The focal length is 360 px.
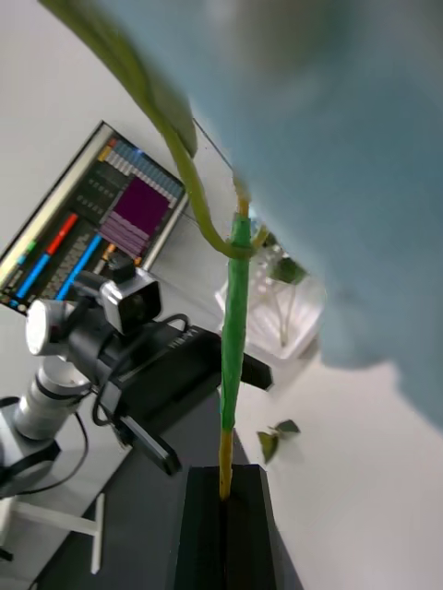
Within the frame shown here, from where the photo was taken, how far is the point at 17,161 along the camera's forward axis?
1.910 m

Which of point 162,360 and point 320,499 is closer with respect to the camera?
point 162,360

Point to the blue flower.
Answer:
(351, 139)

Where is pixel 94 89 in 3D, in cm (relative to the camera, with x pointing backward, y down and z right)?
(-196.9, -113.3, -66.9)

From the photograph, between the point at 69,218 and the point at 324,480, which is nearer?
the point at 324,480

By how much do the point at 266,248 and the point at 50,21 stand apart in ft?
6.296

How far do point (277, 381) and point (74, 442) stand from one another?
241.6 centimetres

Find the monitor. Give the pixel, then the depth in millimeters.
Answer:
(92,217), 1890 millimeters

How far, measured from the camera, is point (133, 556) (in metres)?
2.197

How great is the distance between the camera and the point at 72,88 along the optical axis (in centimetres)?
193.8

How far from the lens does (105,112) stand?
200.3 cm

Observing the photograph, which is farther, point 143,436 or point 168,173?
point 168,173

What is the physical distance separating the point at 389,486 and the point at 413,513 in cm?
4.1

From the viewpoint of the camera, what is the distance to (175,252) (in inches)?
91.91

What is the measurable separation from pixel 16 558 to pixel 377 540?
11.694 ft

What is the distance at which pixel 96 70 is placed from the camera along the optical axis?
1.955m

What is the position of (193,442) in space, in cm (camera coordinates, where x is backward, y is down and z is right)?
(-228.6, 92.3, -14.8)

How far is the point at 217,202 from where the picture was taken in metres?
2.294

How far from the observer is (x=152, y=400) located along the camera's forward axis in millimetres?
296
